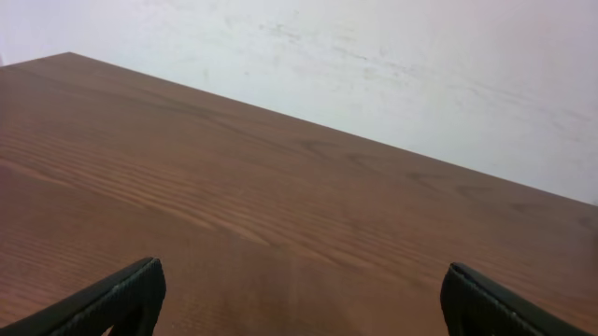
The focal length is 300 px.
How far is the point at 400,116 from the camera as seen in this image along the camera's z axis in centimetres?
60.8

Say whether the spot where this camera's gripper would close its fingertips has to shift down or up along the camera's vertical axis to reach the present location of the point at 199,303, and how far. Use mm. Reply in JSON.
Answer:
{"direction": "down", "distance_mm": 79}

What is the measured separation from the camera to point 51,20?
0.606m

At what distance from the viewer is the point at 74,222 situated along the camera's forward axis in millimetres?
287

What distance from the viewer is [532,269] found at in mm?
397

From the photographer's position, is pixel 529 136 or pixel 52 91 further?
pixel 529 136

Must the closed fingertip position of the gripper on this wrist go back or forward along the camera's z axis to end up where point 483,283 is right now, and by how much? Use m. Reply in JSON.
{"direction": "back", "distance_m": 0.018}

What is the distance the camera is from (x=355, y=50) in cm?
56.1

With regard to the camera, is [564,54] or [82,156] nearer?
[82,156]

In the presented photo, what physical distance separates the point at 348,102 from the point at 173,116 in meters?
0.329

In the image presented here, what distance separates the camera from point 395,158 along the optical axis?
580mm

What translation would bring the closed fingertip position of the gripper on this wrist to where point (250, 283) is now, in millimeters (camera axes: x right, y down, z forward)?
(-46, 72, 184)

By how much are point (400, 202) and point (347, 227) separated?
0.124 m

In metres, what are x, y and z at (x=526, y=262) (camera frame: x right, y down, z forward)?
(0.306, 0.128, 0.408)

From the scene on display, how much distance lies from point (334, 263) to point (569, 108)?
0.563 metres

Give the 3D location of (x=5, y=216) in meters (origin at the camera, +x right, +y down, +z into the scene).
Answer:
(-0.271, 0.043, 0.275)

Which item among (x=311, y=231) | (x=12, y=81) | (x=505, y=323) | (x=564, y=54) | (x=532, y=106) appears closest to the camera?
(x=505, y=323)

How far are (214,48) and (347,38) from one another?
0.257 meters

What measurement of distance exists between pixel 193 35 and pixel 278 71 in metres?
0.178

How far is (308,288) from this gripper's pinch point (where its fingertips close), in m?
0.211

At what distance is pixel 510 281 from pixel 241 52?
22.29 inches

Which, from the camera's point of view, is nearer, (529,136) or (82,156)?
(82,156)

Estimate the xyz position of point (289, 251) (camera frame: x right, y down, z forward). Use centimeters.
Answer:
(-1.3, 8.8, 32.3)

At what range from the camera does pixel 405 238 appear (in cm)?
38.8

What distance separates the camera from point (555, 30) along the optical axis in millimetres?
505

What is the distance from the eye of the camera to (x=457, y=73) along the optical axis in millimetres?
557

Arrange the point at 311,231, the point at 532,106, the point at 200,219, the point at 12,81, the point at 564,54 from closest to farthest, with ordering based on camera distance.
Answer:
1. the point at 200,219
2. the point at 311,231
3. the point at 12,81
4. the point at 564,54
5. the point at 532,106
